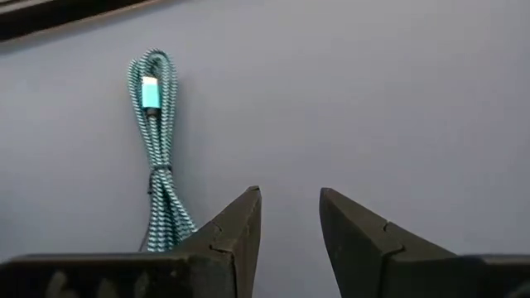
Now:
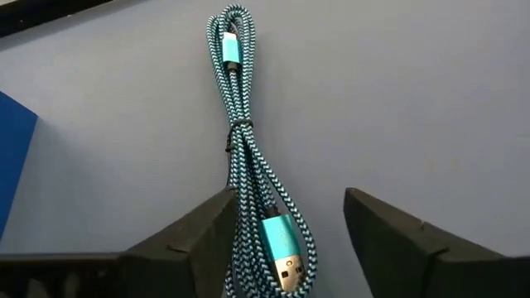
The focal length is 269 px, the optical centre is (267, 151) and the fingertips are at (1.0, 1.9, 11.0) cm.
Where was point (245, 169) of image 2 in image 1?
[163, 213]
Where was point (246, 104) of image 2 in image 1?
[165, 149]
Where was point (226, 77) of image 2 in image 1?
[146, 122]
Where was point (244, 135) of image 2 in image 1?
[162, 180]
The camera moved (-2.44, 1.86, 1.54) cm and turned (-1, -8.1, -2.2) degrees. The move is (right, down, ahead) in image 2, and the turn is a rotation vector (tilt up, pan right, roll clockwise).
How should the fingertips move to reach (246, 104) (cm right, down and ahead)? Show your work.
Match in image 1: (165, 149)
Lens distortion: small
With the camera's turn undone = (165, 149) rotated by (1, 8.1, 2.2) degrees = (207, 141)
Shift in x = 207 − 246 = -39 px
Pixels from centre = 207 − 267 = -60 px
Depth = (focal length × move right − pixels from centre × move ahead) / shift = (269 × (-2.44) − (-60) × 1.54) / (-39) = (-656.36 − (-92.4)) / (-39) = -563.96 / (-39) = 14.5 cm
Right of the camera = (x − centre x) × depth / focal length = (246 − 267) × 14.5 / 269 = -1.1 cm
Down from the camera = (y − centre y) × depth / focal length = (104 − 151) × 14.5 / 269 = -2.5 cm
Offset = (right, down, depth) − fingertips = (-1.1, -2.5, 14.5) − (1.0, 1.9, 11.0) = (-2.1, -4.4, 3.5) cm
Between the fingers? no
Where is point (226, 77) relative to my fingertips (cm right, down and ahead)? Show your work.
Match in image 1: (146, 122)
Lens distortion: small
With the camera's turn undone = (146, 122) rotated by (1, 8.1, 2.2) degrees = (190, 115)
Shift in y = 115 − 77 = 38 px
Pixels from centre = 115 − 151 = -36 px
Depth = (focal length × move down − pixels from centre × move ahead) / shift = (269 × 1.86 − (-36) × 1.54) / 38 = (500.34 − (-55.44)) / 38 = 555.78 / 38 = 14.6 cm
Right of the camera = (x − centre x) × depth / focal length = (226 − 267) × 14.6 / 269 = -2.2 cm
Down from the camera = (y − centre y) × depth / focal length = (77 − 151) × 14.6 / 269 = -4.0 cm
Offset = (right, down, depth) − fingertips = (-2.2, -4.0, 14.6) − (1.0, 1.9, 11.0) = (-3.2, -5.9, 3.6) cm
Between the fingers? no
